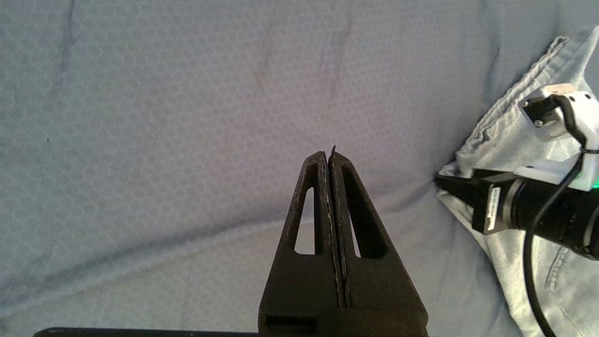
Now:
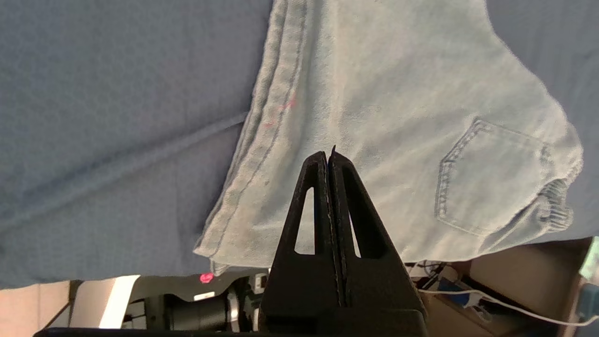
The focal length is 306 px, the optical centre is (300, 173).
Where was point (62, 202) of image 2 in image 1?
[77, 288]
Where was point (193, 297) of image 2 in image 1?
out of view
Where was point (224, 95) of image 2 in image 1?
[250, 197]
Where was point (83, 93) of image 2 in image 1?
[123, 188]
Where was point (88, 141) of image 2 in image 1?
[116, 231]
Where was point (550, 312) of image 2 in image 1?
out of view
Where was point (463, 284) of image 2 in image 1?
out of view
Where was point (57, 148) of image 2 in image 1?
[86, 236]
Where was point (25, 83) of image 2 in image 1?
[76, 177]
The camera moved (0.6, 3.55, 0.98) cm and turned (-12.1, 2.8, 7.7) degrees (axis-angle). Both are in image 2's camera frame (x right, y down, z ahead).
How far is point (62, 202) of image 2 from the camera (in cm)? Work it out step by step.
Match in image 1: (77, 288)
Lens distortion: small
Corrected for the turn = (77, 288) rotated by (12.1, -2.8, -7.7) degrees = (82, 250)
Disparity in y = 250 - 202 = 48 px
Pixels from centre = 250 - 173 = 77 px
Depth = (focal length * move down - pixels from centre * move ahead) / disparity = (306 * 3.55 - 77 * 0.98) / 48 = (1086.3 - 75.46) / 48 = 1010.84 / 48 = 21.1 cm
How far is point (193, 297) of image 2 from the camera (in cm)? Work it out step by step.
Match in image 1: out of view, so can't triangulate
Depth by eye ~ 66.5 cm
